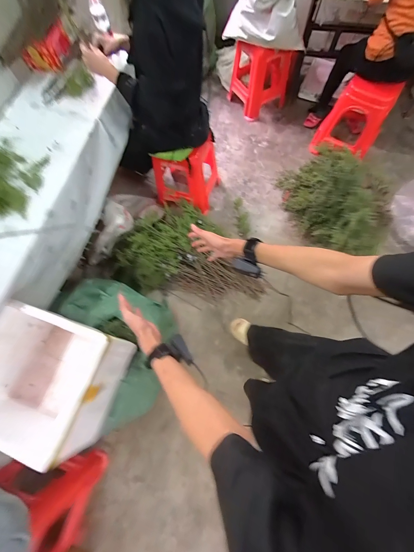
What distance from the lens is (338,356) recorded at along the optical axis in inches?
19.40

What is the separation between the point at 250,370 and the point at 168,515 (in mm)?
771

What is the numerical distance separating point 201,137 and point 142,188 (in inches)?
27.52

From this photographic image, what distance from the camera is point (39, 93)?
1.063m

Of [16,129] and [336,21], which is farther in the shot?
[336,21]

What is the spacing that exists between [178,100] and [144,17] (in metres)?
0.255

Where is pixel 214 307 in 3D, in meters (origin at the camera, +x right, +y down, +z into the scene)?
(0.050, 0.200, 1.446)

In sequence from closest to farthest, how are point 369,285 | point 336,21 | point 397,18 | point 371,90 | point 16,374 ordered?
point 369,285 → point 16,374 → point 397,18 → point 371,90 → point 336,21

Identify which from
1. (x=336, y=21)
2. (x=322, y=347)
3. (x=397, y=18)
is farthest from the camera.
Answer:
(x=336, y=21)

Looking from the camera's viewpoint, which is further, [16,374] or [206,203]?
[206,203]

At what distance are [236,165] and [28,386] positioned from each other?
1822mm

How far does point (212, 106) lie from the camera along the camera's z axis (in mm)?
1800

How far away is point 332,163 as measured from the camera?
4.307 feet

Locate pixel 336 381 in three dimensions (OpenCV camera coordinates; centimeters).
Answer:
(25.0, 20.4, 44.3)

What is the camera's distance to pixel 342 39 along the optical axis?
5.214 ft

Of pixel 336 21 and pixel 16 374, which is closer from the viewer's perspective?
pixel 16 374

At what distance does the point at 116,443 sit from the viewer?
123.6 cm

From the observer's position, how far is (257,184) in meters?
1.690

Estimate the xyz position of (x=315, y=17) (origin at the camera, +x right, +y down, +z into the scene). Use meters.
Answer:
(0.656, -1.572, 1.396)

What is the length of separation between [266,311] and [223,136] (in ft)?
5.202

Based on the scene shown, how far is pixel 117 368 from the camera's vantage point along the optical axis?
93.4 centimetres

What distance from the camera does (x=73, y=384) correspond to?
0.850 metres

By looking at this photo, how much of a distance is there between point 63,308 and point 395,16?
2.146 meters
